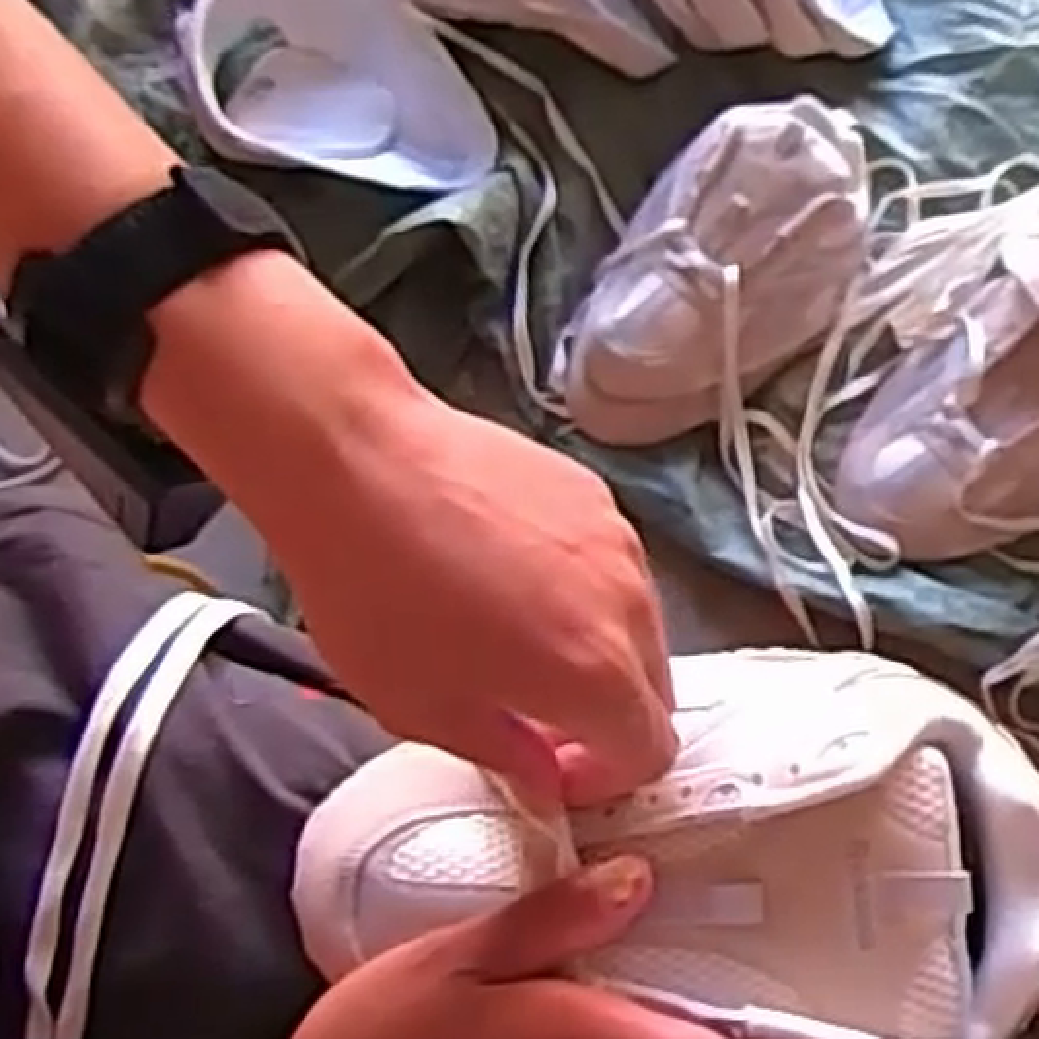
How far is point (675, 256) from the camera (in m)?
0.923
